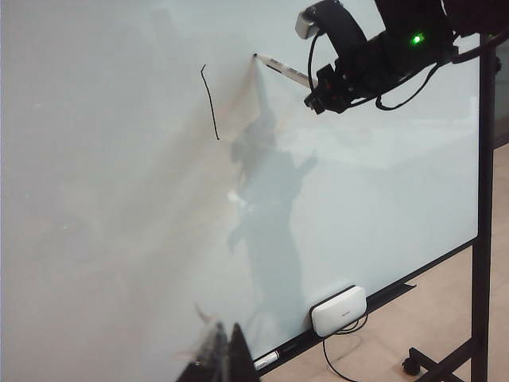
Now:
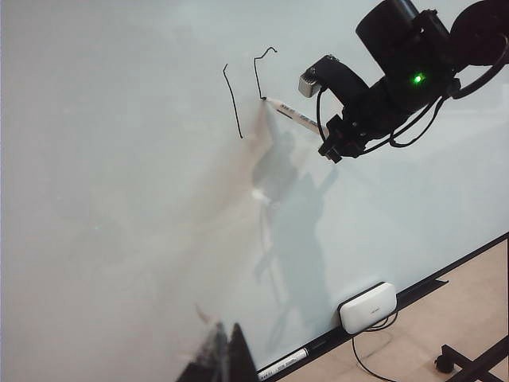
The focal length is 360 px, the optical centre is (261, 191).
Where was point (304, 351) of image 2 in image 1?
[275, 354]
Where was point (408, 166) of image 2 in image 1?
[380, 173]
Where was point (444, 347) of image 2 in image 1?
[411, 350]
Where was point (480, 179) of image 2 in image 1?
[448, 187]
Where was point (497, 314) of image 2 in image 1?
[461, 318]
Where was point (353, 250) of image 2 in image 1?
[326, 254]
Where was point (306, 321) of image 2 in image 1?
[278, 324]
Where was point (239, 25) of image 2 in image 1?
[219, 28]
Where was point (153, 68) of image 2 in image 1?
[130, 66]
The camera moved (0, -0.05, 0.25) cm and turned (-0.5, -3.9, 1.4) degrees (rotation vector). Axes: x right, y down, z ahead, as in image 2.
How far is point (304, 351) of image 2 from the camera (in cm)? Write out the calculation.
In image 1: (275, 354)
Lens distortion: small
With the camera's turn undone = (275, 354) rotated by (0.5, 3.9, -1.4) degrees = (303, 350)
Disparity in x = 303 - 304 = -1 px, too small to triangulate
Depth by eye ≈ 68.0 cm
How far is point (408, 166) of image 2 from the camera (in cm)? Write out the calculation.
In image 1: (380, 173)
Lens distortion: small
With the camera's turn undone = (380, 173) rotated by (0.5, 3.9, -1.4) degrees = (407, 166)
Disparity in x = 407 - 408 = -1 px, too small to triangulate
Depth by eye ≈ 71.7 cm
